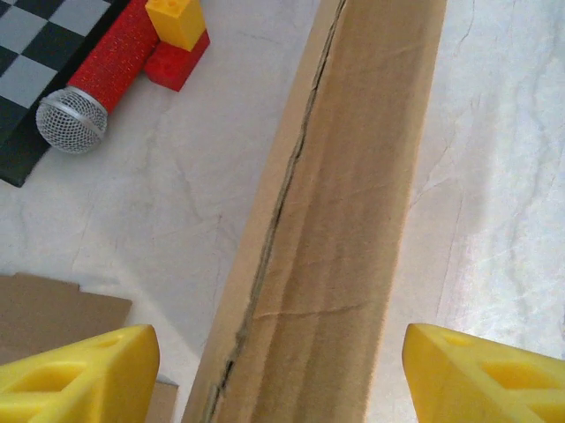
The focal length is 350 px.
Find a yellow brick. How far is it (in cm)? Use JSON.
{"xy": [177, 19], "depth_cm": 28.1}
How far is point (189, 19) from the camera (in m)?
0.295
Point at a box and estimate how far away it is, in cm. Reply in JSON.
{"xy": [48, 315], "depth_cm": 25.9}
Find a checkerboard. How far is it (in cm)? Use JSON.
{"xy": [48, 35], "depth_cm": 29.8}
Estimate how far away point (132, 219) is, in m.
0.290
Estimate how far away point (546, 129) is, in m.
0.305
